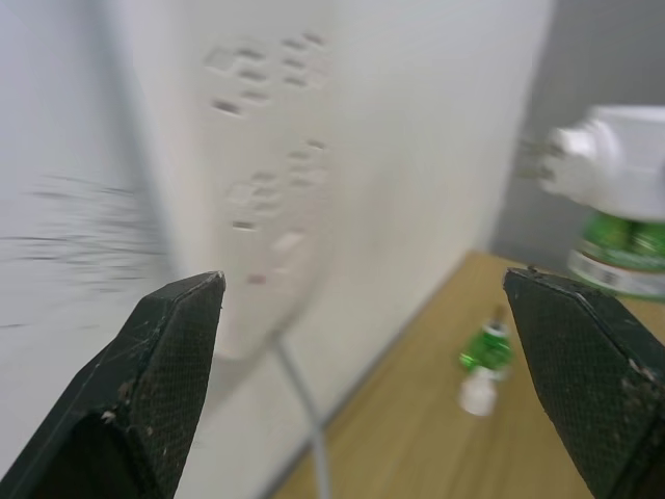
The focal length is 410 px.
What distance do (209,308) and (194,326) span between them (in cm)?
1.0

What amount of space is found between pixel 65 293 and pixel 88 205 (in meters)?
0.03

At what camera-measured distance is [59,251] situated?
124 millimetres

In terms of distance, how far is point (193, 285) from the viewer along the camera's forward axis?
88mm

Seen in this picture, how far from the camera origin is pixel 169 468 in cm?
6.8

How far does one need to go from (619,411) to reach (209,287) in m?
0.08

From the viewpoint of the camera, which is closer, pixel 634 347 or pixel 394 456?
pixel 634 347

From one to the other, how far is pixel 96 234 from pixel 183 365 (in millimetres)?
78

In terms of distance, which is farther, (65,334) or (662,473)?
(65,334)

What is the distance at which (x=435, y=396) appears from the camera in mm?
391

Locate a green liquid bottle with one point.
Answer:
(615, 242)

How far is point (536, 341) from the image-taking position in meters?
0.09

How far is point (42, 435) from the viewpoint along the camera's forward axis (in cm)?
5.5

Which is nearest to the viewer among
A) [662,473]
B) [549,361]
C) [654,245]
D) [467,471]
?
[662,473]

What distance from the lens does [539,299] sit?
0.09 meters

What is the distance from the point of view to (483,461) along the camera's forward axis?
336 millimetres

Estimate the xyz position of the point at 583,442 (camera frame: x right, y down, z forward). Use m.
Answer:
(0.044, 0.033, 0.070)

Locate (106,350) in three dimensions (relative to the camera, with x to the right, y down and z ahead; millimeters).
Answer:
(-36, 16, 66)
